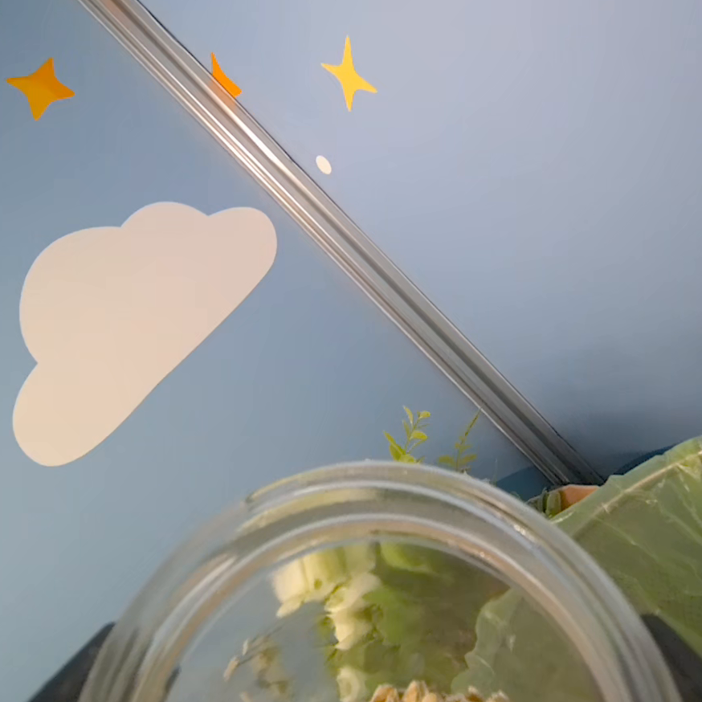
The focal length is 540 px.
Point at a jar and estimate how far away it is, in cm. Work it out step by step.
Pixel: (214, 677)
Opposite edges: (95, 661), (663, 661)
Size in pixels = 663 - 95 = 568 px
Real size ≈ 8.8 cm
Distance = focal length * real size / size in pixels = 540 * 8.8 / 568 = 8.4 cm
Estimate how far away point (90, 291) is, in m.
0.518
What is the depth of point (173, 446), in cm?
51.7
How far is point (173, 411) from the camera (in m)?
0.523
